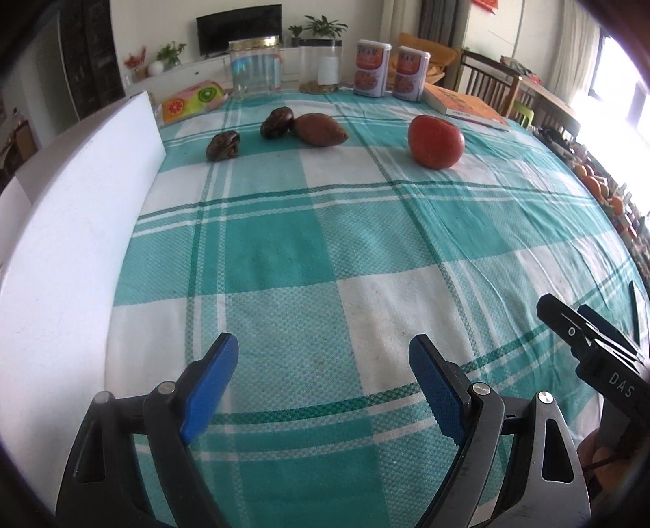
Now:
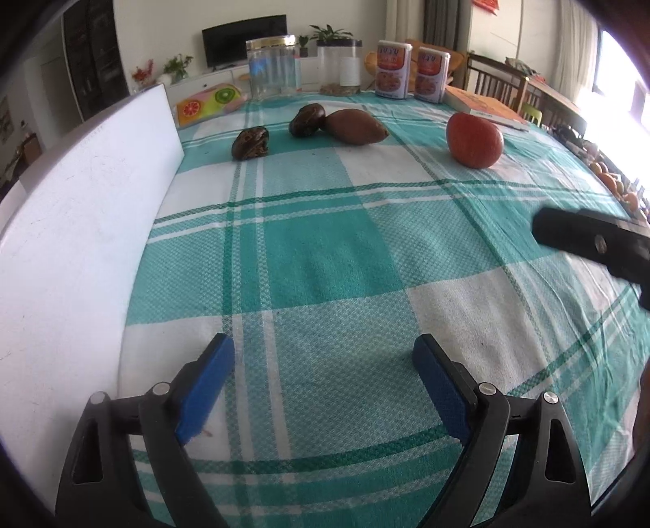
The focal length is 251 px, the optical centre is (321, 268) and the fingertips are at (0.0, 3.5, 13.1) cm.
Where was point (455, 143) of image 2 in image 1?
[414, 145]
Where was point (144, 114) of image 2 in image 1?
[130, 122]
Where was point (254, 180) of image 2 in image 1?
[224, 181]
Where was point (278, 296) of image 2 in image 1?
[230, 283]
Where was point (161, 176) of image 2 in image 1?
[144, 175]
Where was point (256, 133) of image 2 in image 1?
[227, 138]
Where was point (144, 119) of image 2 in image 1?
[130, 127]
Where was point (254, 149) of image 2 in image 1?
[226, 152]
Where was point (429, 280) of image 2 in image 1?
[359, 274]
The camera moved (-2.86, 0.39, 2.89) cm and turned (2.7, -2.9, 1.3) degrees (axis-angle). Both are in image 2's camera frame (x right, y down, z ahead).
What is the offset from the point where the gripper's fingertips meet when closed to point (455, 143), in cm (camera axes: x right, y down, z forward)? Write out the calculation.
Same point in image 1: (414, 145)
Lens distortion: too large to triangulate
Depth ≈ 21.5 cm
Right of the camera ≈ 14.2 cm
Down from the camera ≈ -13.2 cm
From the fingertips = (right, down, depth) - fingertips = (14.2, -13.2, 21.5) - (0.0, 3.5, 13.1) = (14.2, -16.7, 8.4) cm
Would the fingertips close on that exact spot? no
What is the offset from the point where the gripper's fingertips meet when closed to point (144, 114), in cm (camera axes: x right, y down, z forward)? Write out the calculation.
Same point in image 1: (130, 122)
Lens distortion: noticeable, but triangulation still works here
With the camera's turn undone = (130, 122) rotated by (-2.7, 2.9, -1.3) degrees = (151, 146)
Disparity in y = 146 - 114 = 32 px
Pixels from centre = 146 - 268 = -122 px
Depth = (focal length · move down - pixels from centre · move ahead) / disparity = (251 · 0.39 - (-122) · 2.89) / 32 = (97.89 - (-352.58)) / 32 = 450.47 / 32 = 14.1 cm
Right of the camera ≈ -14.9 cm
Down from the camera ≈ -13.0 cm
From the fingertips = (right, down, depth) - fingertips = (-14.9, -13.0, 14.1) - (0.0, 3.5, 13.1) = (-14.9, -16.5, 1.0) cm
Would the fingertips close on that exact spot? no
